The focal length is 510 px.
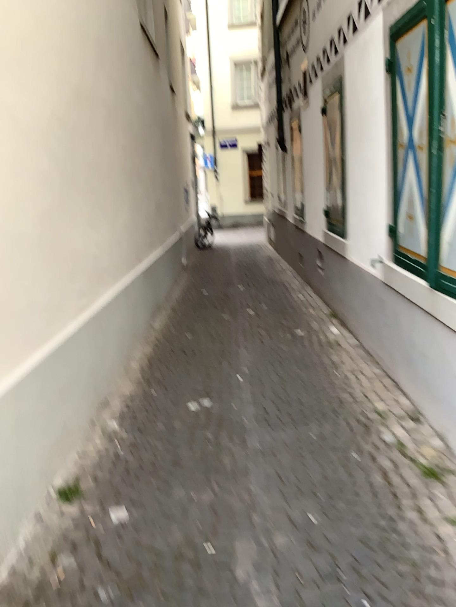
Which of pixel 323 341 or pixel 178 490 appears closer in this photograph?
pixel 178 490

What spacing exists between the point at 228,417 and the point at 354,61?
3047 millimetres

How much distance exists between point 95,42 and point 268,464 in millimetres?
3305

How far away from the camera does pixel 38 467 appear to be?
2.41 metres

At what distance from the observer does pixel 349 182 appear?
14.9ft

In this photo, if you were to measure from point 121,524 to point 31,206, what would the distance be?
5.19 feet

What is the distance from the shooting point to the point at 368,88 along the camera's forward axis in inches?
153

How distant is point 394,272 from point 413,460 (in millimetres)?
1343

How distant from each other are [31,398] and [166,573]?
3.23ft

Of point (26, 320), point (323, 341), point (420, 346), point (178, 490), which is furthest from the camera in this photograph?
point (323, 341)

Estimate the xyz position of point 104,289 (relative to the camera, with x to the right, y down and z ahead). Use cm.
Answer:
(-95, -9, 389)

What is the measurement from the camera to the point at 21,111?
96.5 inches

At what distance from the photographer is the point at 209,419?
342 centimetres

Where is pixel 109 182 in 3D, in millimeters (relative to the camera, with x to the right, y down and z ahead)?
(-981, -978, 4195)

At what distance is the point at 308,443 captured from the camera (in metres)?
3.02

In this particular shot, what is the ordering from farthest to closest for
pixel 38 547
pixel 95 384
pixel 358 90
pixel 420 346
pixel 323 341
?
1. pixel 323 341
2. pixel 358 90
3. pixel 95 384
4. pixel 420 346
5. pixel 38 547

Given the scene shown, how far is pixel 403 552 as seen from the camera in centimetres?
206

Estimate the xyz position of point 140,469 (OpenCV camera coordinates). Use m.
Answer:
(-0.49, 0.92, 2.80)

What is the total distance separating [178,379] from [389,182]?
2.21 metres

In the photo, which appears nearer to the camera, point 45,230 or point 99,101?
point 45,230

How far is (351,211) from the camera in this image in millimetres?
4523

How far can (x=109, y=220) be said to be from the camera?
13.6 feet
